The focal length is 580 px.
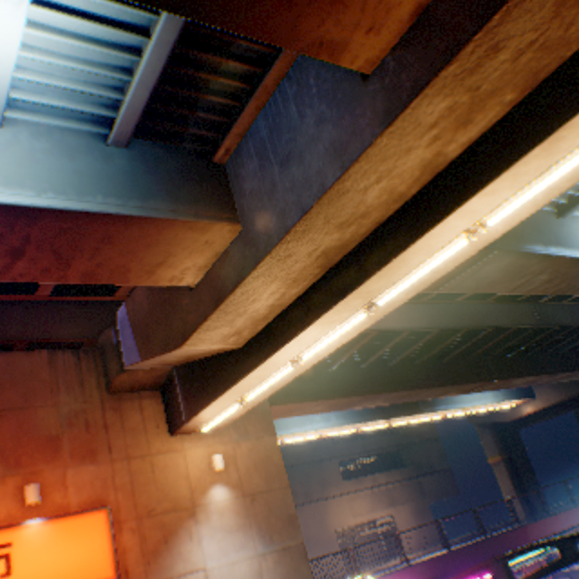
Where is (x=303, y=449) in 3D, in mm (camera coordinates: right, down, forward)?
(1101, 13153, 47047)

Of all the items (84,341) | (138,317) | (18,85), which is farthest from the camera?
(84,341)

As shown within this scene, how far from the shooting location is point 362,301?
390 inches

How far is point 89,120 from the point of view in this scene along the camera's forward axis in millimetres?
8794

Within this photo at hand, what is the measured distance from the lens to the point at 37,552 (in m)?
12.2

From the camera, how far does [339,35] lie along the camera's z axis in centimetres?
648

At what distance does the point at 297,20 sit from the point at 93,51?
3135 mm

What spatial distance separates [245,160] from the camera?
371 inches

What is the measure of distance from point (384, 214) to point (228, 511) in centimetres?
994

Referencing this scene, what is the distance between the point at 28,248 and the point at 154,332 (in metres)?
4.29

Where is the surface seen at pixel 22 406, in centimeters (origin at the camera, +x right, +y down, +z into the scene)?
(-636, 279, 1369)

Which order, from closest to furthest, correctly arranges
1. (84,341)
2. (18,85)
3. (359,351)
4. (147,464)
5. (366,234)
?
(18,85), (366,234), (147,464), (84,341), (359,351)

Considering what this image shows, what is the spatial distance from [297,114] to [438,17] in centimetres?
256

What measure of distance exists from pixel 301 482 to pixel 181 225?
4001 centimetres

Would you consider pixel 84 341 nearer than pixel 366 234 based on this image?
No

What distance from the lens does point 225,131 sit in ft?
31.6

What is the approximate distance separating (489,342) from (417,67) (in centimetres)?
2337

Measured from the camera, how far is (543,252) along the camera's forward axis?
1457 cm

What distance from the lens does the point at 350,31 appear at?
6.47m

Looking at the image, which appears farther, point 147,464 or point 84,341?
point 84,341

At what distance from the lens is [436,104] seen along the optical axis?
261 inches

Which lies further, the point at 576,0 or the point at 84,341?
the point at 84,341

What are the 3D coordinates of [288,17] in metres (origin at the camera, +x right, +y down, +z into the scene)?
(-0.01, -2.81, 6.08)
